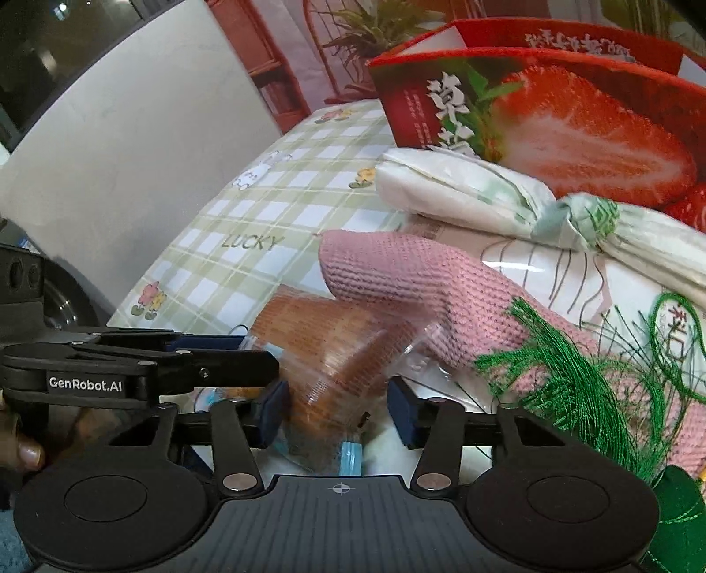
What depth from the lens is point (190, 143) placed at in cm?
94.9

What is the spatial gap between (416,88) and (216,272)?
0.26m

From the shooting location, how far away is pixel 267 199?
384mm

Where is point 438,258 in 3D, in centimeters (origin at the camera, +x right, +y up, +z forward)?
(5.0, 2.5, 16.2)

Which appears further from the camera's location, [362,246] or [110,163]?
[110,163]

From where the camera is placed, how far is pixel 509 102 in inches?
6.52

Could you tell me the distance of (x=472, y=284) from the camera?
0.15m

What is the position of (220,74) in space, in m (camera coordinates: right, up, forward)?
(-0.403, 0.788, 0.854)

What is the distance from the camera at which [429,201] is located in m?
0.20

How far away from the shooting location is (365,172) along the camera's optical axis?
335 millimetres

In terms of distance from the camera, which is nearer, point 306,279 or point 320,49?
point 306,279

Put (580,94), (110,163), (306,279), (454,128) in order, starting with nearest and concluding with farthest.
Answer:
(580,94) → (454,128) → (306,279) → (110,163)

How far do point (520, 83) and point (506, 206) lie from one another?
0.09m

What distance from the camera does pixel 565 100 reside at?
137 mm

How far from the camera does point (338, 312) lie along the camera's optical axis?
0.487 feet

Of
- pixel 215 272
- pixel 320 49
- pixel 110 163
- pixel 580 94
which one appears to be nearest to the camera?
pixel 580 94

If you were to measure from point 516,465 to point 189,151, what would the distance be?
120.5 centimetres

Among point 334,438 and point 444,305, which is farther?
point 444,305

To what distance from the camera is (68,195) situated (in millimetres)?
770

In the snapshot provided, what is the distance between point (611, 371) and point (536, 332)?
1.72 inches

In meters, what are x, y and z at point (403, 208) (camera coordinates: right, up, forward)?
(0.044, 0.068, 0.217)

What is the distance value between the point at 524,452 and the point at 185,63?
4.070 feet

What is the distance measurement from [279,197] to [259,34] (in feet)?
2.20
